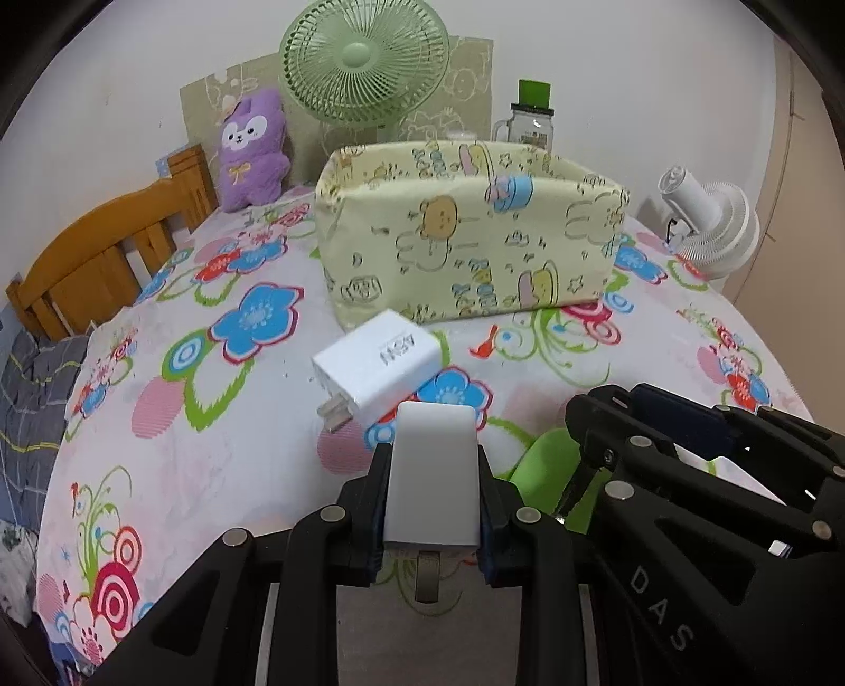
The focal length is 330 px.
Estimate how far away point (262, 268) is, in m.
0.286
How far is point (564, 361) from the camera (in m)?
0.193
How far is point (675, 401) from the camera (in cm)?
10.2
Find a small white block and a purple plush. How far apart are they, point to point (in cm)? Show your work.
Small white block: at (432, 474), depth ≈ 8.8 cm
Purple plush: at (253, 148), depth ≈ 37.8 cm
Gap in the image plane ≈ 47.5 cm
Depth gap = 37.8 - 8.8 = 29.0 cm
Total distance = √(gap in the image plane² + depth gap²) = √(47.5² + 29.0²) = 55.7 cm
